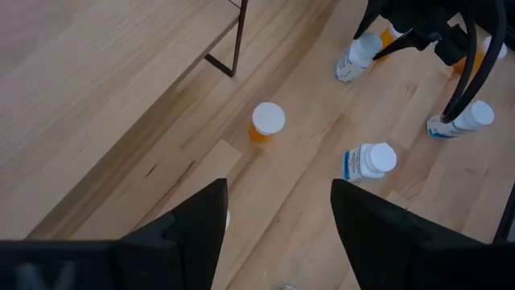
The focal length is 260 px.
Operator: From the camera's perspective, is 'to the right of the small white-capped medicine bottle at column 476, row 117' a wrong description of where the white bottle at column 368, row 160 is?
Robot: yes
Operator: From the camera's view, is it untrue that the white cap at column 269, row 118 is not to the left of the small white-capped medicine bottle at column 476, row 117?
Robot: yes
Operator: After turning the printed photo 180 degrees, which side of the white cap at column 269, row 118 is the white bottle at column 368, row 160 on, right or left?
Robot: left
